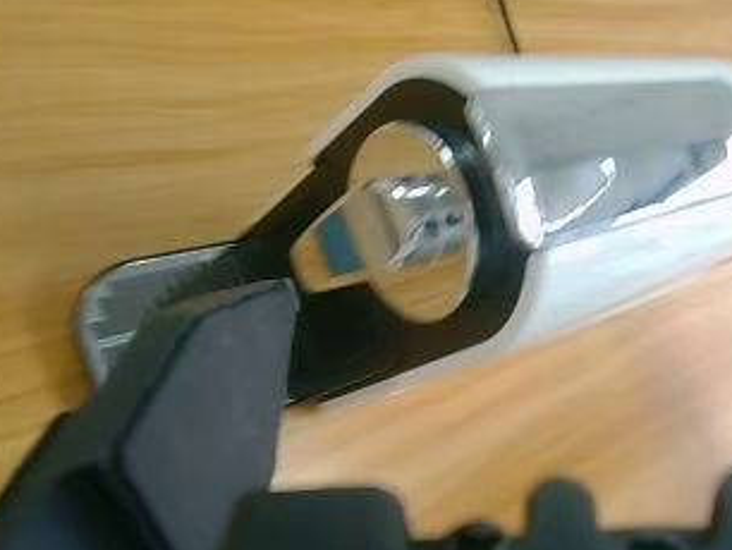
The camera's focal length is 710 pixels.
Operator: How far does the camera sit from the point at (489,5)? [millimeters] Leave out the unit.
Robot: 562
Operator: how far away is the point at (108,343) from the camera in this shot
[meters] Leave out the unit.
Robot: 0.329
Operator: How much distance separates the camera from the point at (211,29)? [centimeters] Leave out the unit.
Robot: 43.2
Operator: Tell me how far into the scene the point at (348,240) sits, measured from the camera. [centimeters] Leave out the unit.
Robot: 24.1
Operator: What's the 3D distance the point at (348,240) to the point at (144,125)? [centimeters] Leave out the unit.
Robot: 19.4
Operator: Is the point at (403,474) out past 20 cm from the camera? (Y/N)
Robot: Y
